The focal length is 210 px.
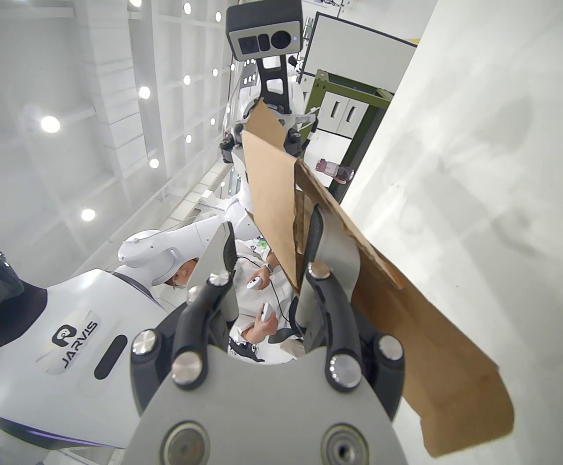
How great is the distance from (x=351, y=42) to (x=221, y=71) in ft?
19.121

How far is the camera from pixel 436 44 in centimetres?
31.0

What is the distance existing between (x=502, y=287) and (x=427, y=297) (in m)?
0.086

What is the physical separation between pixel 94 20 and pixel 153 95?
4.860ft

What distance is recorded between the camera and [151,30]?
3544mm

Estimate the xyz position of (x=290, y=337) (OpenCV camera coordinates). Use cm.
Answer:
(5.1, 55.7, 95.7)

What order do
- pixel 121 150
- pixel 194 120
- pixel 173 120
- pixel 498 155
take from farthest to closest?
pixel 194 120
pixel 173 120
pixel 121 150
pixel 498 155

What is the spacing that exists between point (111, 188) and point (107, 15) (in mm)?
2939

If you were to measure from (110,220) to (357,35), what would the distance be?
518.9 cm

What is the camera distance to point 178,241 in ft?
1.709

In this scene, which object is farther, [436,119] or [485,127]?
[436,119]

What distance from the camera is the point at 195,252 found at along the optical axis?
0.540 m

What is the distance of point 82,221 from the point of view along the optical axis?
12.192 ft

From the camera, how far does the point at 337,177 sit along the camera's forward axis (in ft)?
3.723

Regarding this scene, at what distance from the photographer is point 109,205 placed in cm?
411.7

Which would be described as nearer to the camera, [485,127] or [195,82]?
[485,127]

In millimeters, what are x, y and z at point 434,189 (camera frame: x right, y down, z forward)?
(200, -37, 264)

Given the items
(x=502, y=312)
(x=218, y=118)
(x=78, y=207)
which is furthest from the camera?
(x=218, y=118)

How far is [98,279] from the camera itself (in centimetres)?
38.8

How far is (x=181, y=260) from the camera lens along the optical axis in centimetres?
54.3

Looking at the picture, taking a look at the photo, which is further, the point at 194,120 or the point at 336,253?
the point at 194,120

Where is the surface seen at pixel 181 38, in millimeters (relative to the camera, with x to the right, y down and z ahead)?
(-2025, -3690, 4067)

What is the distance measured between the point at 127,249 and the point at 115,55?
15.734ft
